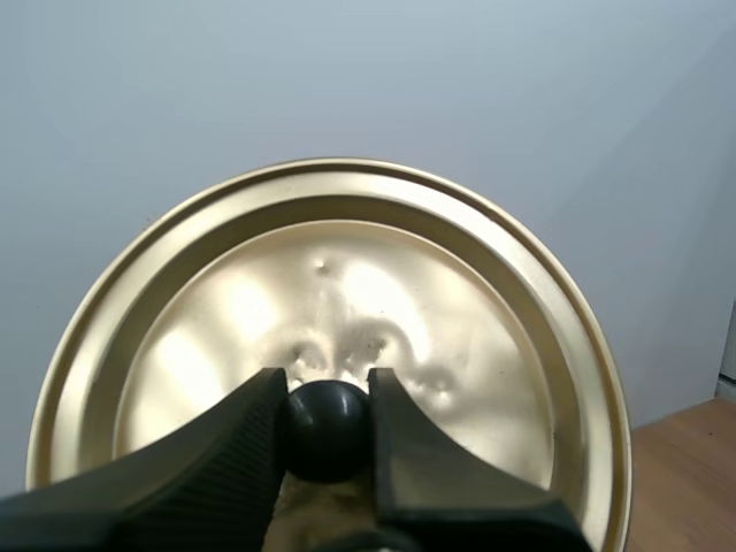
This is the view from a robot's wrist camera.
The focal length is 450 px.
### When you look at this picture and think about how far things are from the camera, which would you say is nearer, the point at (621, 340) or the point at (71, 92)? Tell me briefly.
Going with the point at (71, 92).

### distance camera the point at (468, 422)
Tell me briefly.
14.4 cm or so.

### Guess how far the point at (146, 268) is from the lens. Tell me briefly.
I'd estimate 14.5 cm.

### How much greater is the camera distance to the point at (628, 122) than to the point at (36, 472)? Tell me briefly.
Close to 38.3 cm.

